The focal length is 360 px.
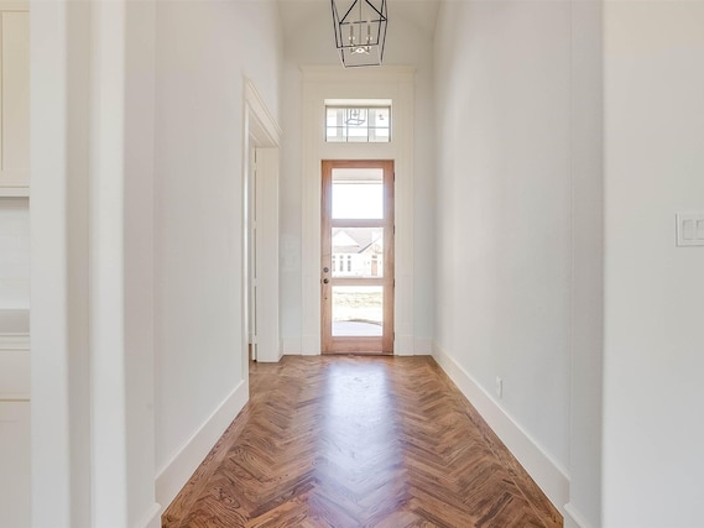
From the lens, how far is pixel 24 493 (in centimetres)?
129

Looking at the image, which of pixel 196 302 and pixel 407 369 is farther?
pixel 407 369

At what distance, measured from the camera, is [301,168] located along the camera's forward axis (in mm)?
4389

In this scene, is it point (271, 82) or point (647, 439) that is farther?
point (271, 82)

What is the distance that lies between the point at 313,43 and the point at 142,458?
456cm

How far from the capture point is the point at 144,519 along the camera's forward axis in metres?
1.33

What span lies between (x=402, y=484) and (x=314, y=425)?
833 millimetres

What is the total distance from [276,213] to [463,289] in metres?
2.23

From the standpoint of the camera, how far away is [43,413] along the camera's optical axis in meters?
1.14

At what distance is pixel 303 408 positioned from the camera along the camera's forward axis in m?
2.76

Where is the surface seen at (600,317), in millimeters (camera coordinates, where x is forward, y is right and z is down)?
(1244, 866, 185)

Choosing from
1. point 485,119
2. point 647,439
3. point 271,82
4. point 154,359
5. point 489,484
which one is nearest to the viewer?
point 647,439

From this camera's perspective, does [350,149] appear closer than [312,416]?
No

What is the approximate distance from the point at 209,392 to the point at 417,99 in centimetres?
392

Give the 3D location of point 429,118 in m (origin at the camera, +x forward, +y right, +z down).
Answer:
(4.38, 0.95, -1.77)

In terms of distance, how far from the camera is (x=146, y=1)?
1384 mm

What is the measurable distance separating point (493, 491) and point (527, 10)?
2.49 metres

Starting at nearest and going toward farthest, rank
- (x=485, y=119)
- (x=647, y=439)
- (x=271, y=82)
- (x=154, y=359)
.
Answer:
(x=647, y=439)
(x=154, y=359)
(x=485, y=119)
(x=271, y=82)

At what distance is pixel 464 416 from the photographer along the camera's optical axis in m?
2.60

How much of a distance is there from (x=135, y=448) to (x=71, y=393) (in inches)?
11.9

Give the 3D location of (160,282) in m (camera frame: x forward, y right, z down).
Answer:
(1.62, -0.85, 0.08)

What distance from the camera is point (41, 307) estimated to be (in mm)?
1144

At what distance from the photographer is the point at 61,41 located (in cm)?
115
